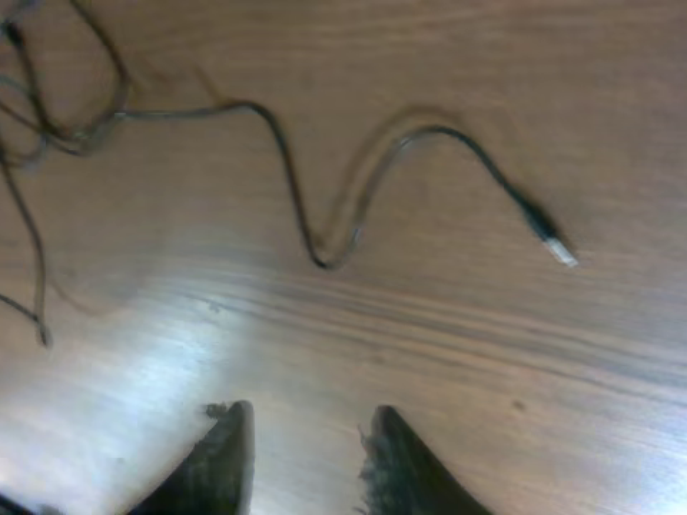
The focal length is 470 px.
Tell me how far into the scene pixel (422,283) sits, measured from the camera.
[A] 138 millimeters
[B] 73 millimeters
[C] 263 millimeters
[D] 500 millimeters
[C]
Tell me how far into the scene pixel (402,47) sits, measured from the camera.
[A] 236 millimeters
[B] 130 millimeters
[A]
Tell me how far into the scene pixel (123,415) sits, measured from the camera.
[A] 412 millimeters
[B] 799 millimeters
[A]
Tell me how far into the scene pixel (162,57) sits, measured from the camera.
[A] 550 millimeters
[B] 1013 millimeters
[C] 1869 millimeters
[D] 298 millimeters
[D]
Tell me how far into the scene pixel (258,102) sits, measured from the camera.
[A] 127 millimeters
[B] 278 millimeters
[B]
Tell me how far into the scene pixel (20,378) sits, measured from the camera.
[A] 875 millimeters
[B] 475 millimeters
[B]
